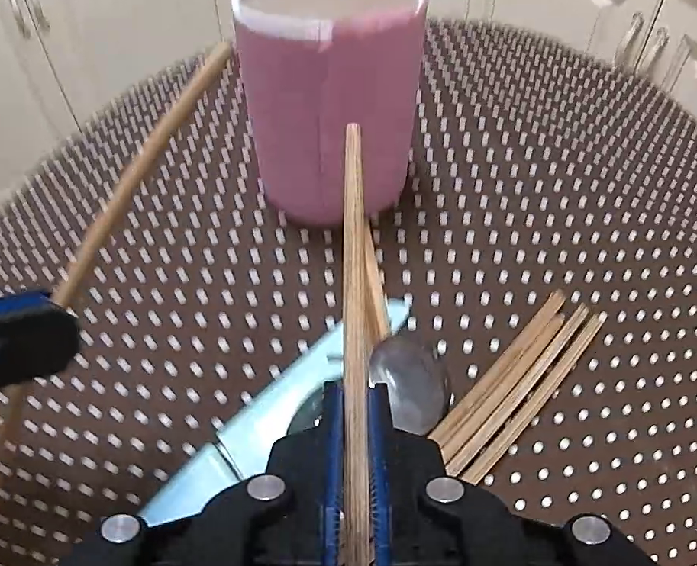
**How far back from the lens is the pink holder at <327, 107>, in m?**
0.175 metres

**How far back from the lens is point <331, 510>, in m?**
0.077 metres

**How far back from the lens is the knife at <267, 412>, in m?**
0.179 metres

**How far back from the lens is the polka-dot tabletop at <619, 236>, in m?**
0.232 metres

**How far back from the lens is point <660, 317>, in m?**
0.207 metres

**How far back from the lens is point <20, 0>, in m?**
0.691 metres

